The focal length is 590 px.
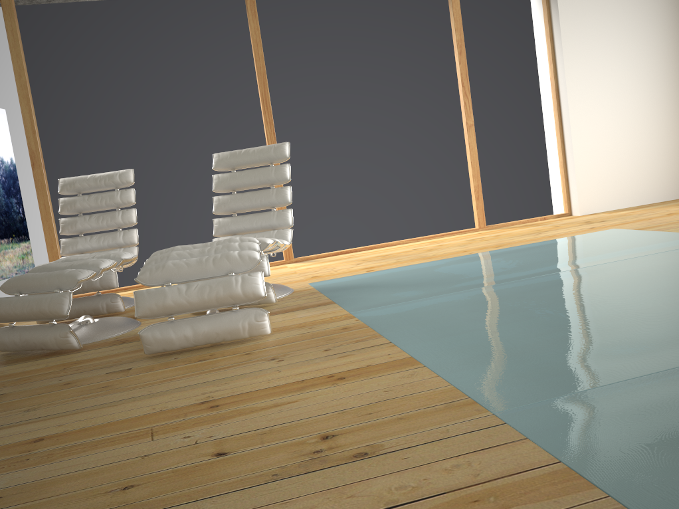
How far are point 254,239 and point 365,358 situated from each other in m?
1.12

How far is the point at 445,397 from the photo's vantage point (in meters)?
1.68

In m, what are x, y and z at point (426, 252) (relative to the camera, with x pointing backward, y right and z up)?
(-4.69, 0.70, 0.02)

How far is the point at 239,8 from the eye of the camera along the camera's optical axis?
16.2 ft

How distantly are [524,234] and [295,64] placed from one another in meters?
2.44

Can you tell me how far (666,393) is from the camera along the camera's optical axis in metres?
1.50

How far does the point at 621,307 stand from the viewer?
232 cm

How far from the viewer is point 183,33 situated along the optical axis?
15.9 feet

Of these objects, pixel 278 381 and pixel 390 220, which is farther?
pixel 390 220

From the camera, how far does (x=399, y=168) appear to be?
539 cm

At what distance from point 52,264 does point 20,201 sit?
29.2 metres

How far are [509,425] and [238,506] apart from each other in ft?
2.19

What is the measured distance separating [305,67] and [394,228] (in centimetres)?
164

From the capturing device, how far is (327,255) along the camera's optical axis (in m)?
5.28

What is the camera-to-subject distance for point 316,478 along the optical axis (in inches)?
52.2

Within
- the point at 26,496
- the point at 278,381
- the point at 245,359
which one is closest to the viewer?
the point at 26,496

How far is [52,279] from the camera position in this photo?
2997mm

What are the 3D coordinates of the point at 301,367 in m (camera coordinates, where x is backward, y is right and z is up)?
(-2.14, -0.14, -0.41)

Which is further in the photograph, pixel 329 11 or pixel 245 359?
pixel 329 11

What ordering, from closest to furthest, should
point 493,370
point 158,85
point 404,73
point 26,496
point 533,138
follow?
point 26,496
point 493,370
point 158,85
point 404,73
point 533,138

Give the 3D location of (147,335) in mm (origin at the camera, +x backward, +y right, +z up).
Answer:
(-2542, -826, -346)

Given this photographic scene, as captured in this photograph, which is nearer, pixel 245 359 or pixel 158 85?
pixel 245 359

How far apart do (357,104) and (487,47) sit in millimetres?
1397
